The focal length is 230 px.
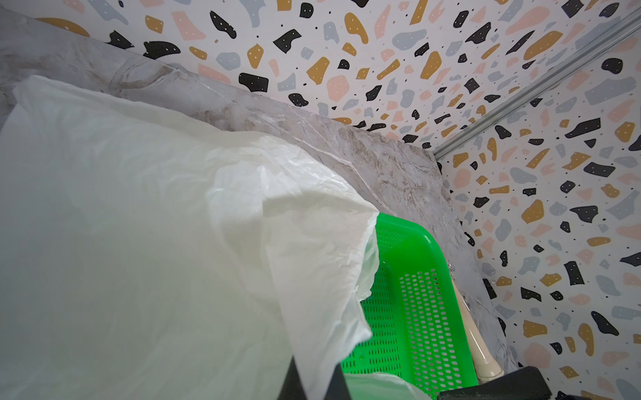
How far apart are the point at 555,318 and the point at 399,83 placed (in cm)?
68.6

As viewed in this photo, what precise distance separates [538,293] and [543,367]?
0.18 m

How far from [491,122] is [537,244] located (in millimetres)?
352

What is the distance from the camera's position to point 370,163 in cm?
56.5

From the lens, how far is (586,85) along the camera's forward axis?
1.870ft

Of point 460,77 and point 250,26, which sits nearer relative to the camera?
point 250,26

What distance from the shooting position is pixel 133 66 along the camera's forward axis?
0.34m

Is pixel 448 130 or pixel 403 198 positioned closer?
pixel 403 198

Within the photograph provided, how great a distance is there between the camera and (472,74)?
22.07 inches

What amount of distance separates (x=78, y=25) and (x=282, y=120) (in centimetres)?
30.2

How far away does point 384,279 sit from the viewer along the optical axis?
1.327ft

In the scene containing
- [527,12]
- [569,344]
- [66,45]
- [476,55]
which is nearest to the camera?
[66,45]

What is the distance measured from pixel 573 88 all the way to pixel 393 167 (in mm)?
468

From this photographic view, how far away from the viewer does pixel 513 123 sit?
2.218ft

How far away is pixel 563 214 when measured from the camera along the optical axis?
0.59 m

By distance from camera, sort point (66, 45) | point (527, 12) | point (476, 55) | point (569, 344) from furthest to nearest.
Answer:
point (569, 344)
point (476, 55)
point (527, 12)
point (66, 45)

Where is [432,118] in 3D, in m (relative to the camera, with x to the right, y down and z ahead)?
(0.323, -0.217, 0.671)

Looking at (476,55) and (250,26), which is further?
(476,55)

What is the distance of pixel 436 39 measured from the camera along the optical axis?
460mm

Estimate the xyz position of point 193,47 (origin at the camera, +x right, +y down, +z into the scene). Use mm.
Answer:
(-205, -230, 377)

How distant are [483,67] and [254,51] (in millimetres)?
516

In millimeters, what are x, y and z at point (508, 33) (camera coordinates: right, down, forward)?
(381, -315, 484)

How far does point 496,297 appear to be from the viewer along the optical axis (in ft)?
2.22
